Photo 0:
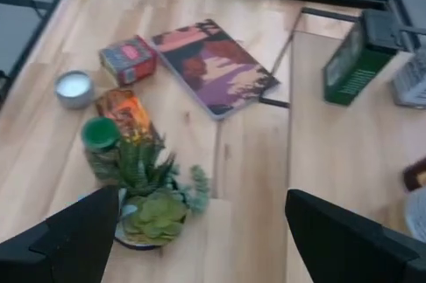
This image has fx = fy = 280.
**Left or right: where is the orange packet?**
Left

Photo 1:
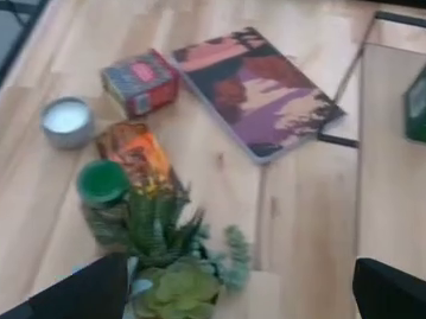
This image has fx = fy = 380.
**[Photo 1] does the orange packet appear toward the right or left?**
Left

